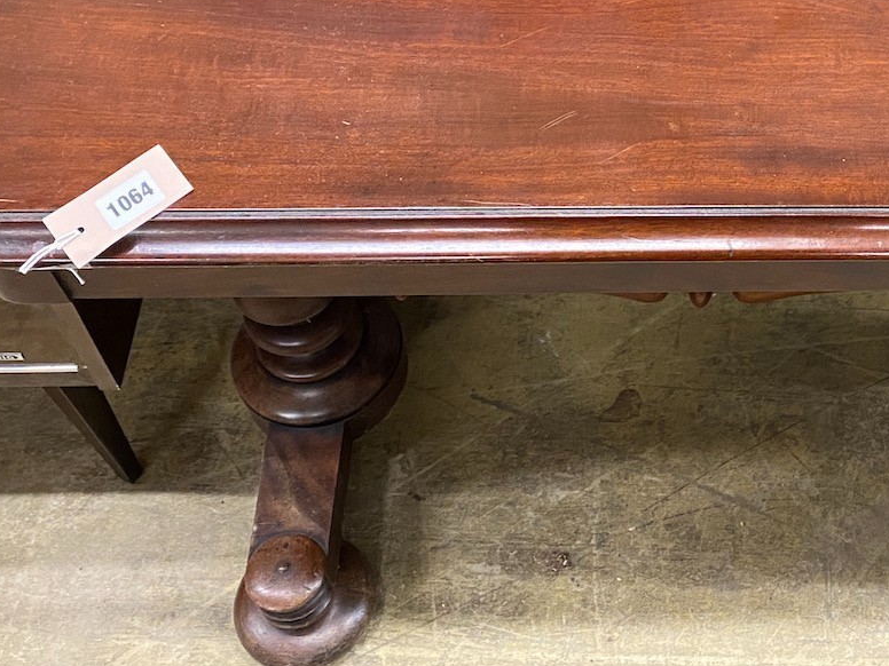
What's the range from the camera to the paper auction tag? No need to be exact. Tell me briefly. Close to 104 centimeters.
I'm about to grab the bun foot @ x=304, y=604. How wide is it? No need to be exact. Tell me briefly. Around 12 centimeters, I'd say.
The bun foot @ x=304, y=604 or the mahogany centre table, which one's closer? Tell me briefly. Closer: the mahogany centre table
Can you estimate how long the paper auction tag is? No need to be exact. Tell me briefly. 10 centimeters, roughly.
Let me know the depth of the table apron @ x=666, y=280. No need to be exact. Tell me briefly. 111 centimeters.
